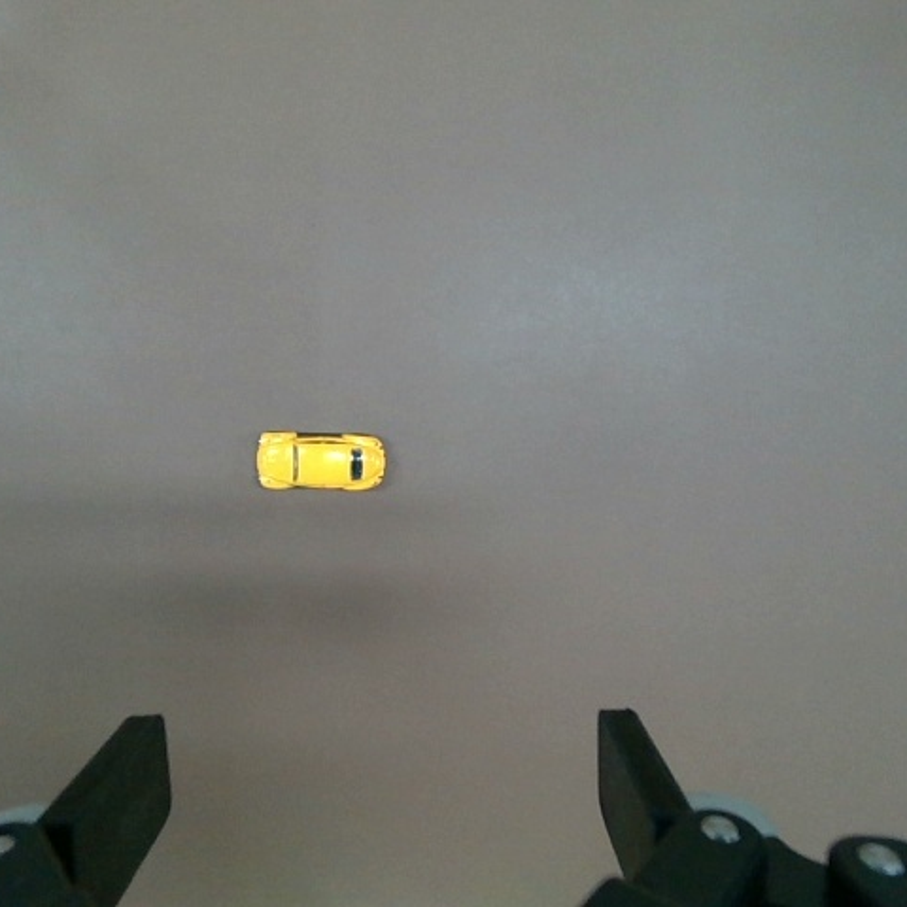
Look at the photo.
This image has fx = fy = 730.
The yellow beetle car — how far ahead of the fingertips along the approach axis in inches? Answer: 16.4
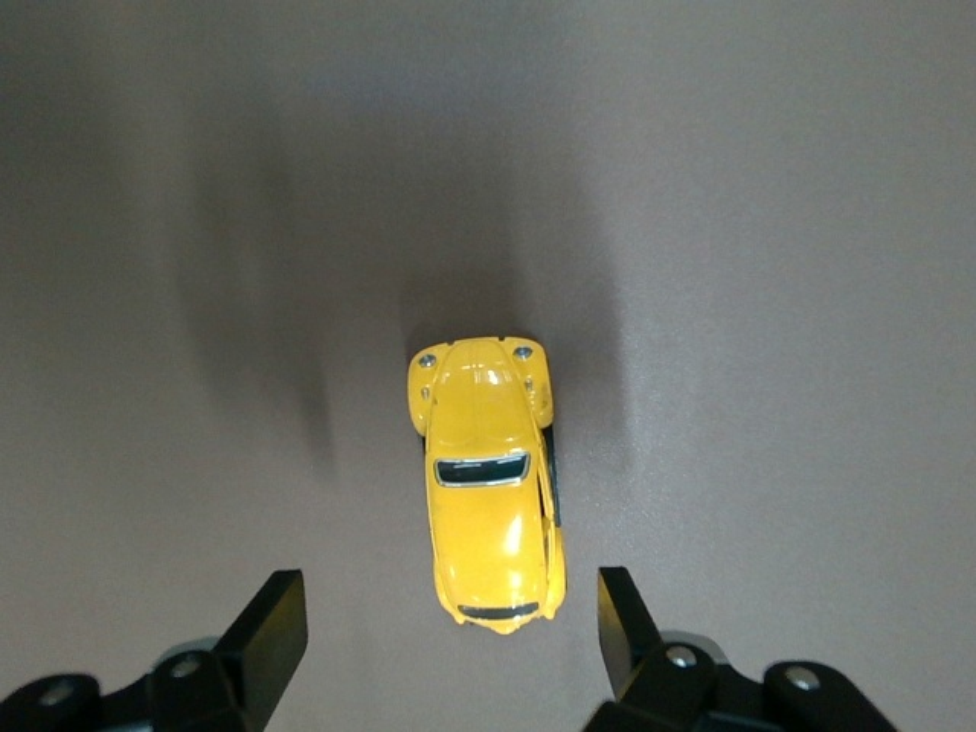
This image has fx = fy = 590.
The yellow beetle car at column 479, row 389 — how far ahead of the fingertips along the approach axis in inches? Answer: 0.9
